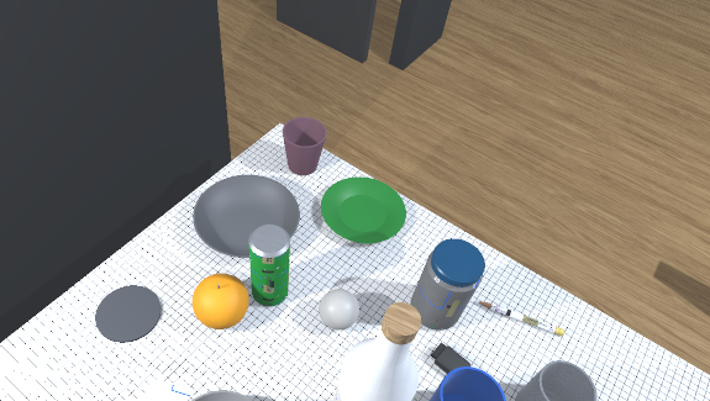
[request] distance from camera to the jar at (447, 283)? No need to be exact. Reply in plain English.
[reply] The depth of the jar at (447, 283) is 67 cm.
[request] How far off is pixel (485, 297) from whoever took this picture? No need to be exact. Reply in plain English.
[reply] Pixel (485, 297) has a depth from the camera of 81 cm.
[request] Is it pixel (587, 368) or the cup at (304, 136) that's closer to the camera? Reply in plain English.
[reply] Of pixel (587, 368) and the cup at (304, 136), the one in front from the camera's view is pixel (587, 368).
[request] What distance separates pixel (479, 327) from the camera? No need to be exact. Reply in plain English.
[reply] By my estimate, pixel (479, 327) is 78 cm from the camera.
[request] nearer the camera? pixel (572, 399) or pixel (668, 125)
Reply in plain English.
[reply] Of the two, pixel (572, 399) and pixel (668, 125), the one nearest the camera is pixel (572, 399).
